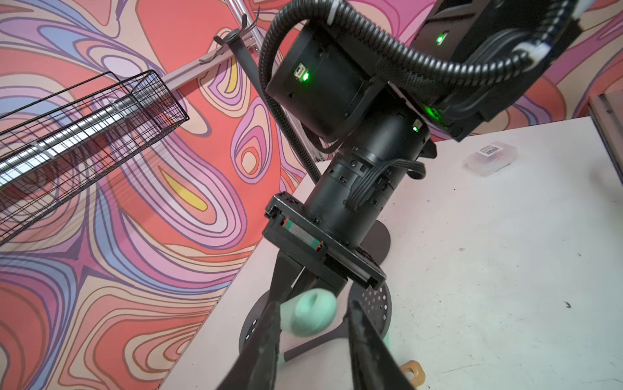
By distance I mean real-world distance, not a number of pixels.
Report the point-to-point distance between pixel (299, 249) and pixel (323, 268). No need to be exact. Don't use digits.
Answer: one inch
Distance, pixel (438, 245) to pixel (114, 321)? No need to be exact. Don't use digits.
Answer: twenty-six inches
Estimate the camera's range to pixel (543, 136). No need to be exact. Don't use digits.
Answer: seventeen inches
I'm wondering how far pixel (347, 44) is from pixel (543, 136). No need to be exact. Don't use digits.
Answer: twenty-one inches
Measure how much further back pixel (114, 321) is relative to pixel (347, 44). No need to be exact. Don't use digits.
Answer: thirteen inches
Camera distance of pixel (299, 249)? No need to be exact. Don't use digits.
Answer: six inches
What's the range from the camera to pixel (438, 245)? No need to be exact. Don't use digits.
Answer: fifteen inches
